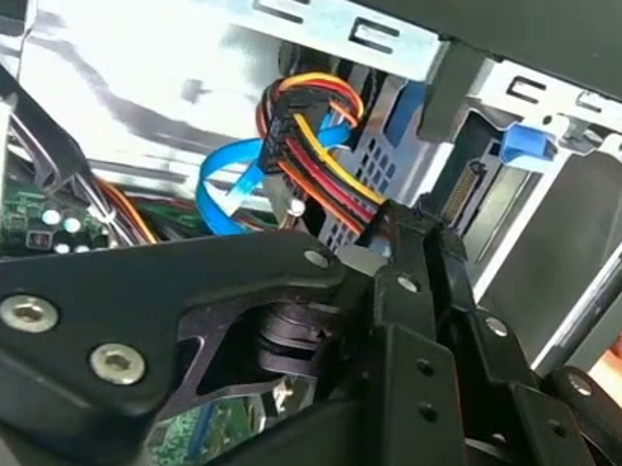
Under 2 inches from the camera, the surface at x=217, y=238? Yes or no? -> no
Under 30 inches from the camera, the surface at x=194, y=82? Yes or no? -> yes
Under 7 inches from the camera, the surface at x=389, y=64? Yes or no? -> yes
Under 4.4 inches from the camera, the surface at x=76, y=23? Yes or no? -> no
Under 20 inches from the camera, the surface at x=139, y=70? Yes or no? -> yes
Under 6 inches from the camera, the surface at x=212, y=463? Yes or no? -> yes
